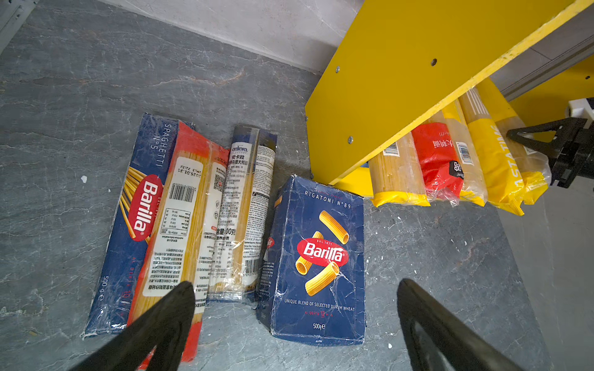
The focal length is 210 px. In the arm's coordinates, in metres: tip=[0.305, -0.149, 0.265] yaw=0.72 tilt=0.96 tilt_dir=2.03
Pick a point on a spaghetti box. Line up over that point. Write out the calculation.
Spaghetti box: at (312, 281)
Where the gripper would land: (238, 288)
Offset right in the picture ~ 0.086 m
Offset up in the picture ~ 0.007 m
Picture right, in the arm's axes = (cos(yaw), sin(yaw)) = (cos(0.72), sin(0.72)) = (0.752, 0.659)
Picture up, in the arm's axes = (-sin(yaw), cos(yaw)) = (-0.659, 0.752)
Move = offset right * picture right + offset up * picture up = 0.086 * (0.752, 0.659) + 0.007 * (-0.659, 0.752) = (0.060, 0.062) m
Goal = tip + move = (0.305, -0.149) + (0.060, 0.062) = (0.365, -0.087) m
Length of the move = sqrt(0.060**2 + 0.062**2) = 0.086 m
Lined up before the move (within 0.02 m)? 0.086 >= 0.02, so no
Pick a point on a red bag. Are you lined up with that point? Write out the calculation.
Red bag: at (438, 157)
Where the gripper would land: (238, 288)
Offset right in the picture ~ 0.241 m
Offset up in the picture ~ 0.152 m
Picture right, in the arm's axes = (cos(yaw), sin(yaw)) = (cos(0.72), sin(0.72)) = (0.752, 0.659)
Picture up, in the arm's axes = (-sin(yaw), cos(yaw)) = (-0.659, 0.752)
Move = offset right * picture right + offset up * picture up = 0.241 * (0.752, 0.659) + 0.152 * (-0.659, 0.752) = (0.081, 0.273) m
Goal = tip + move = (0.305, -0.149) + (0.081, 0.273) = (0.386, 0.124) m
Length of the move = sqrt(0.081**2 + 0.273**2) = 0.285 m
Lined up (within 0.02 m)? 0.285 >= 0.02, so no
